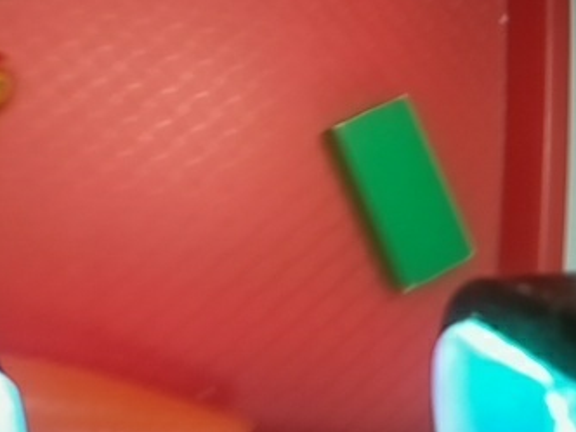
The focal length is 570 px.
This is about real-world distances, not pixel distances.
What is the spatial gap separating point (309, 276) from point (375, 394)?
46mm

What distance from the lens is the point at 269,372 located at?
0.194 metres

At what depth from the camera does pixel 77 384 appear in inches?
6.63

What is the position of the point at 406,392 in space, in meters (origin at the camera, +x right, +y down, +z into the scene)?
(0.041, 0.061, 0.205)

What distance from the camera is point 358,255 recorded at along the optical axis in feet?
0.664

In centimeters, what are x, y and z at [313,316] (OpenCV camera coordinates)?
(0.9, 3.4, 19.8)

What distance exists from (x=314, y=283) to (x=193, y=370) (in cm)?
4.9

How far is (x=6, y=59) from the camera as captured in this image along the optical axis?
173 mm

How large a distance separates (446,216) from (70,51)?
0.138m

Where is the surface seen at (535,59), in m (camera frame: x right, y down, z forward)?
(0.092, -0.057, 0.212)

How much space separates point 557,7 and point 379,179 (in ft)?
0.317

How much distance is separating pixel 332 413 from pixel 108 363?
0.250 feet

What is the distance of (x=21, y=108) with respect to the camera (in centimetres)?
17.5

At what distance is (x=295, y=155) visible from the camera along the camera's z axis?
198 mm

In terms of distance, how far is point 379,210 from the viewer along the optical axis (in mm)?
194

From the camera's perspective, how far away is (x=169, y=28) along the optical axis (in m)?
0.188

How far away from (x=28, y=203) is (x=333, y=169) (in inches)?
4.03

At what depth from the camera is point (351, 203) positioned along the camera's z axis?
20.2 cm
